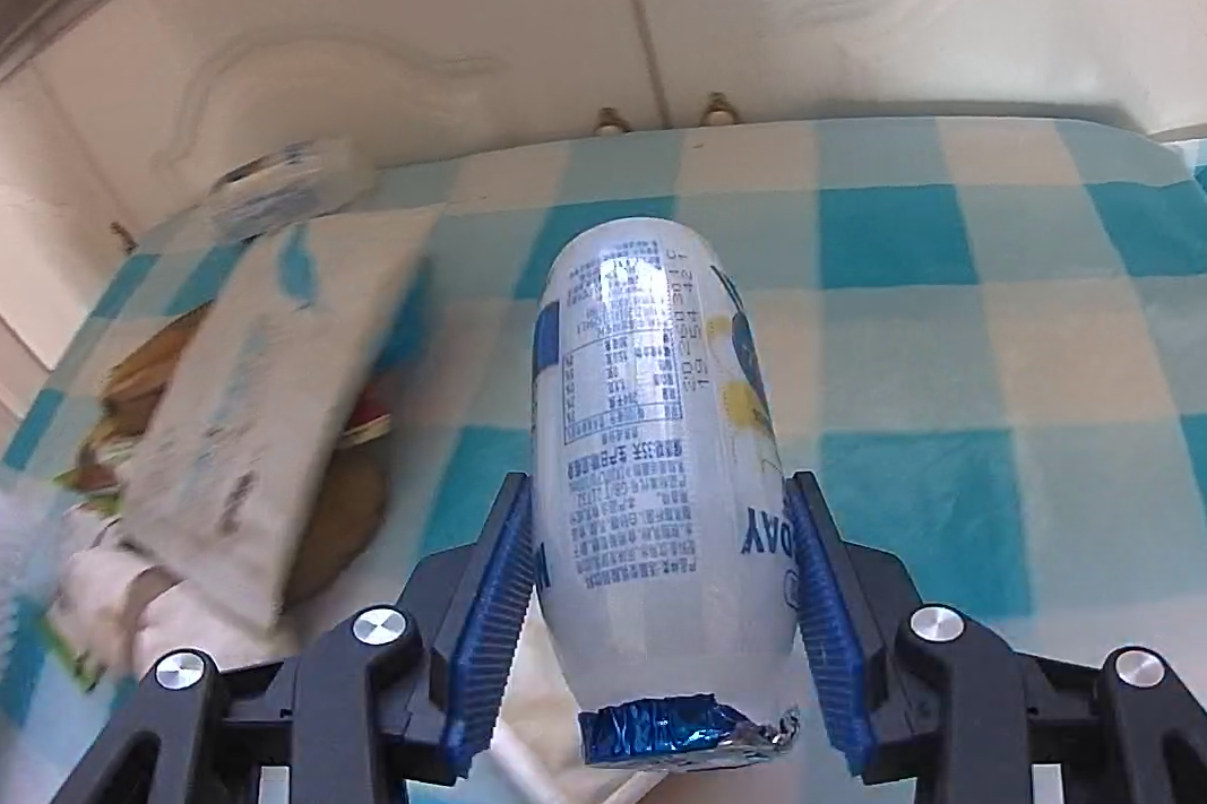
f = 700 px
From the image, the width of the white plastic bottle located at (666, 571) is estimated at 3.9 centimeters.
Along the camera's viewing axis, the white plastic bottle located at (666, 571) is 9.1 centimeters out.
